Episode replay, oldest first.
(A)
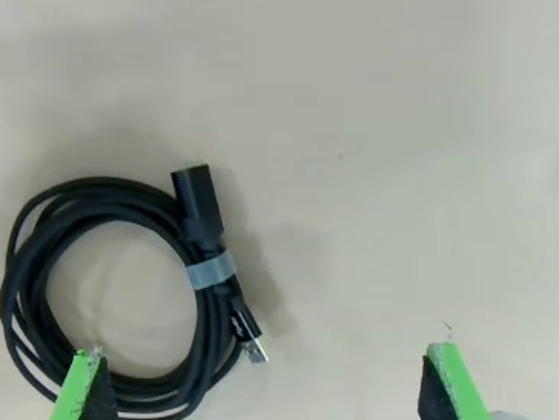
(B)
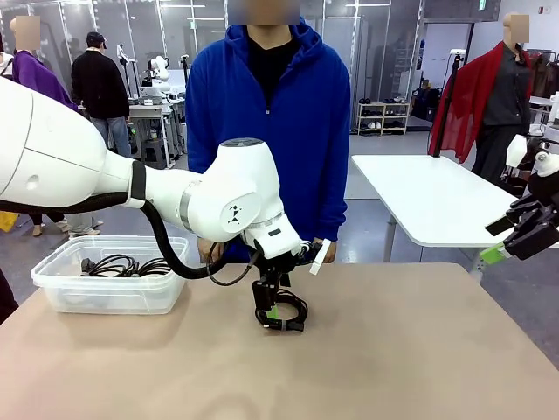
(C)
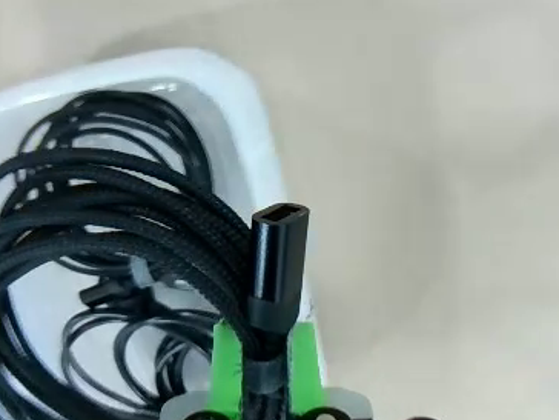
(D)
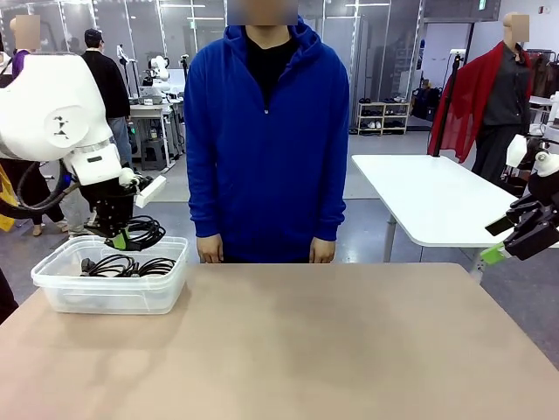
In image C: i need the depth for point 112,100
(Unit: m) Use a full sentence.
Looking through the camera, point 112,100 is about 0.314 metres away.
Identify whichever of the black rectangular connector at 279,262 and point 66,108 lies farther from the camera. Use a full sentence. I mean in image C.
Measured from the camera, the farther of the black rectangular connector at 279,262 and point 66,108 is point 66,108.
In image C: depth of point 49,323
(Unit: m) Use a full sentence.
The range from the camera to point 49,323 is 0.374 metres.
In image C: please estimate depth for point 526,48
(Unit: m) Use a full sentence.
Point 526,48 sits 0.309 metres from the camera.
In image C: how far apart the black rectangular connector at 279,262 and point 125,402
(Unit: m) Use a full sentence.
Between the black rectangular connector at 279,262 and point 125,402, the distance is 0.332 metres.
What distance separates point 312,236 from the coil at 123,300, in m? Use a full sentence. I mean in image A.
Measured in 3D, the distance from point 312,236 to the coil at 123,300 is 0.100 metres.
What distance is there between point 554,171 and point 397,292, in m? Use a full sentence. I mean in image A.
The Euclidean distance from point 554,171 to point 397,292 measures 0.091 metres.
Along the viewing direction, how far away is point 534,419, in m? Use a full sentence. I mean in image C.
The depth at point 534,419 is 0.419 metres.
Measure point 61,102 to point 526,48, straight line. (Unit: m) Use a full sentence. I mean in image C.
Between point 61,102 and point 526,48, the distance is 0.287 metres.
